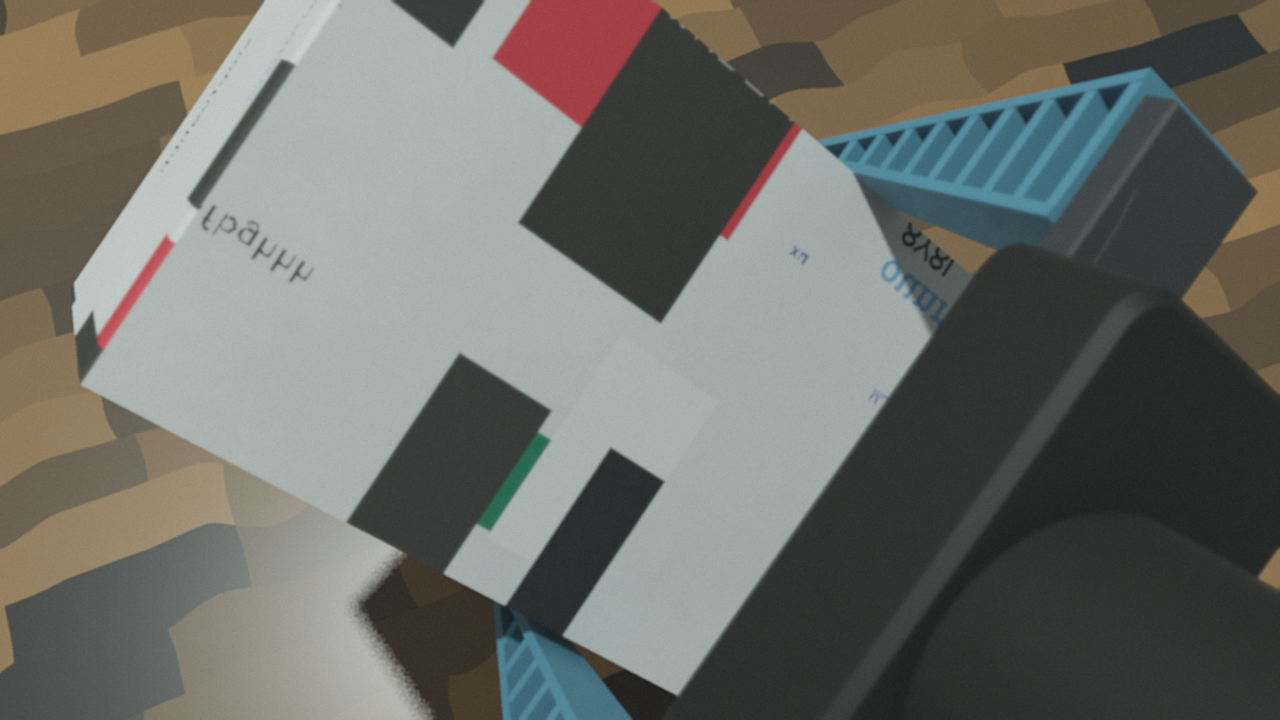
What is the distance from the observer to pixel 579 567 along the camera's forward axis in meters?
0.21

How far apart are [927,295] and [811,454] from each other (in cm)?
3.4

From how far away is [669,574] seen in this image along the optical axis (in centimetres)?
21.6

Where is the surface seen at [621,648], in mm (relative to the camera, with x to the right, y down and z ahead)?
(-3, 48, 216)

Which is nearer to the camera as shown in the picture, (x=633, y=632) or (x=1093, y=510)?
(x=1093, y=510)

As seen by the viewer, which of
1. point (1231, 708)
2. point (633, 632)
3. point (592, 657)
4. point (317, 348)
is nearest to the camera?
point (1231, 708)

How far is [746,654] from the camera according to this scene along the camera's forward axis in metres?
0.15

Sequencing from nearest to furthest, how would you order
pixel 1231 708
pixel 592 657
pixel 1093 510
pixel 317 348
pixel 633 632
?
pixel 1231 708, pixel 1093 510, pixel 317 348, pixel 633 632, pixel 592 657

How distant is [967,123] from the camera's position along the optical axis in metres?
0.19

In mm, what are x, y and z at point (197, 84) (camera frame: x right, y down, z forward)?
(-140, -87, 411)

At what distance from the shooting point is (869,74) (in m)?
0.41

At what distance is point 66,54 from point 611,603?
304 mm

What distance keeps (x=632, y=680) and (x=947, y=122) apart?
0.20 meters

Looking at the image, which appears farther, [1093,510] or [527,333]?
[527,333]

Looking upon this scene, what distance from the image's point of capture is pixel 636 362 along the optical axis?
0.667 ft

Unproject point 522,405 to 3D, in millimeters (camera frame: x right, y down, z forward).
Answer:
(-18, 7, 197)

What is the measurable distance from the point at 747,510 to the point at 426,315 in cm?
6.6

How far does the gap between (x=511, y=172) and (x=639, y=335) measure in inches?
1.31

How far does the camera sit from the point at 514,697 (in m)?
0.20

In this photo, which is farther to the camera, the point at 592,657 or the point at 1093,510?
the point at 592,657

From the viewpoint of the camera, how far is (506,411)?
7.73 inches

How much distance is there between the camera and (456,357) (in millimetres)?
191

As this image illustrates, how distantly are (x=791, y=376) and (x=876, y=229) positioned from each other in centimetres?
2.8
